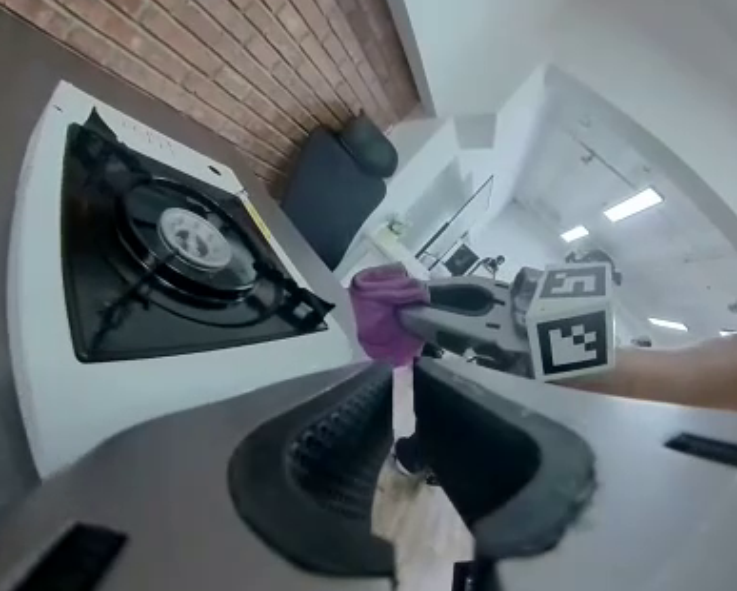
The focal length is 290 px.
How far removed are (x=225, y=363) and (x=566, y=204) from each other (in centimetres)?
532.1

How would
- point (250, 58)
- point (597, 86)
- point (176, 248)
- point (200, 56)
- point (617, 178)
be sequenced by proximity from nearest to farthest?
point (176, 248), point (200, 56), point (250, 58), point (597, 86), point (617, 178)

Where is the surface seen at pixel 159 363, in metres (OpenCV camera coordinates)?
(-0.105, 0.039, 0.135)

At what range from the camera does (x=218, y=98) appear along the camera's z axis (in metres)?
0.624

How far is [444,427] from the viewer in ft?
0.313

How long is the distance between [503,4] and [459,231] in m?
2.222

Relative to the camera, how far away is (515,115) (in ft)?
4.173

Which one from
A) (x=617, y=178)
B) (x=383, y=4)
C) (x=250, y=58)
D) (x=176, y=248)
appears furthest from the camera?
(x=617, y=178)

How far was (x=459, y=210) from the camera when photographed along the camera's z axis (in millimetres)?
2254

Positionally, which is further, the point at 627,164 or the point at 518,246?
the point at 518,246

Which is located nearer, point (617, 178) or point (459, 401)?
point (459, 401)

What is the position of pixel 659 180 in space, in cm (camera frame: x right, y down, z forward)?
(304.1, -100.9, 197.4)

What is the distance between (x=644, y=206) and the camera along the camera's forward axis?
2.254 metres

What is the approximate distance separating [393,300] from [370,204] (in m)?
1.064

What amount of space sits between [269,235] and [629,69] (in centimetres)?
194.8

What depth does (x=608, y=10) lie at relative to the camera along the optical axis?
0.817 m

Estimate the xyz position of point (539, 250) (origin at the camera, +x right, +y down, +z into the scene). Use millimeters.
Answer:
(3062, -690, 4612)

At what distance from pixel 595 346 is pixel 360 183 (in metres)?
1.106

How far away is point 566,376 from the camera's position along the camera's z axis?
0.675ft

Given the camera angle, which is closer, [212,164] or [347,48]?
[212,164]

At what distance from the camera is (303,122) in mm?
897

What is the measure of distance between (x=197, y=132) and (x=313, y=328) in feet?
2.200

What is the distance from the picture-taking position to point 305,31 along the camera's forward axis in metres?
0.597
